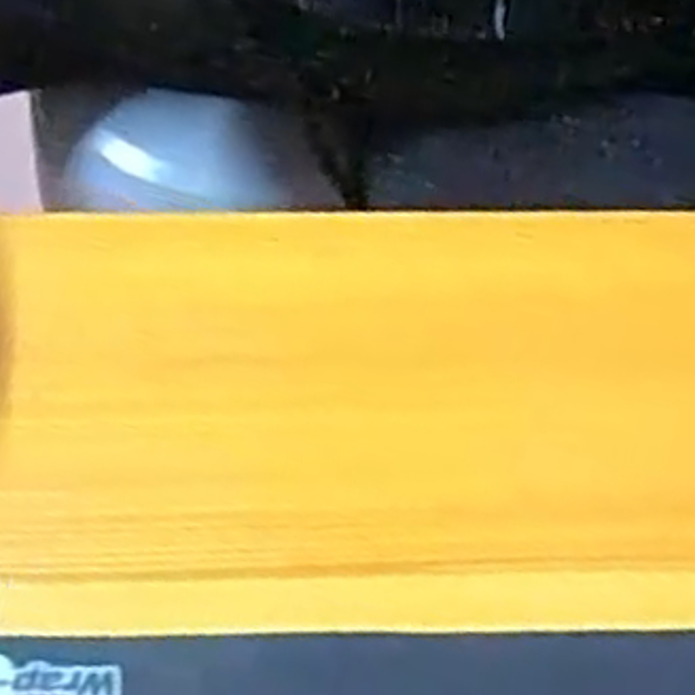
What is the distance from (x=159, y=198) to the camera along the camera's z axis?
52.1 cm

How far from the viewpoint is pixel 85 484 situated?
0.832 feet

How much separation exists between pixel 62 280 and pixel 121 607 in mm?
66

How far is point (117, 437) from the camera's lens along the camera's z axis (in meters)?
0.258

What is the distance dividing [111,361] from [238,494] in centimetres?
3.7

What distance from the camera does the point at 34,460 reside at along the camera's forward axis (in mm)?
255

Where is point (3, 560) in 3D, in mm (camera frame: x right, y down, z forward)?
(-62, 38, 248)

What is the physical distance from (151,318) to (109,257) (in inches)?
0.62

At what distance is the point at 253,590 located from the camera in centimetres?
24.5

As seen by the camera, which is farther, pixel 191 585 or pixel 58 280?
pixel 58 280

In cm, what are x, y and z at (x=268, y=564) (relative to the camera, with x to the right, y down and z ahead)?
(-1.4, 3.9, 24.7)

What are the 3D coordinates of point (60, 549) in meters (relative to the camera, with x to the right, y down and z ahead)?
(-0.052, 0.037, 0.248)

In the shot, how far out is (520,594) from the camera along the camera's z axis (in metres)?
0.248

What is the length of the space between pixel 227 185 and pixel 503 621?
29.6 centimetres

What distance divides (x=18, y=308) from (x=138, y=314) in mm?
23

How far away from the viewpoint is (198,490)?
25.3 cm

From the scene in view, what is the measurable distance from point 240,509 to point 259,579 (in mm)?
14

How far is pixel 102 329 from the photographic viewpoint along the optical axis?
26.6 cm

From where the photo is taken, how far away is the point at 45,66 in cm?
46.6
